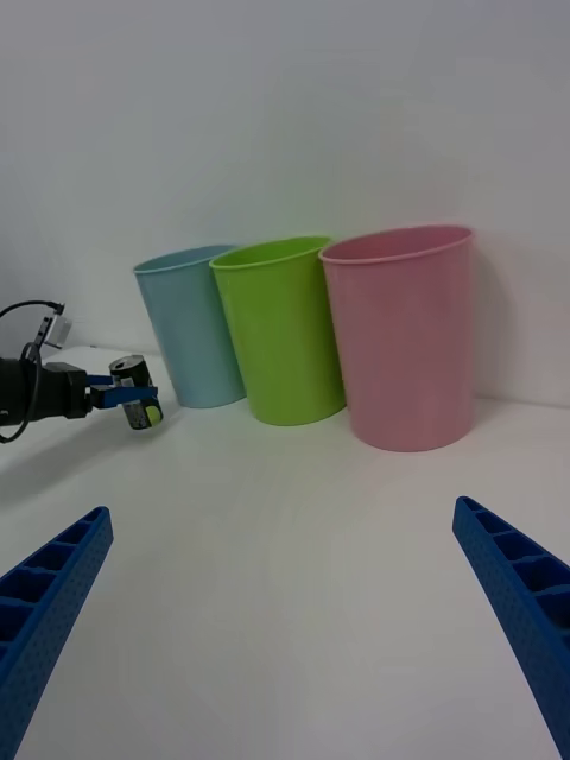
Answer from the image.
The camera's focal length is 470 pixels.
The breadth of the pink bin at x=403, y=321 is about 0.131 metres.
The estimate for the length of the pink bin at x=403, y=321 is 0.246 metres.
Looking at the green bin at x=278, y=312 and the pink bin at x=403, y=321, the one further back is the green bin.
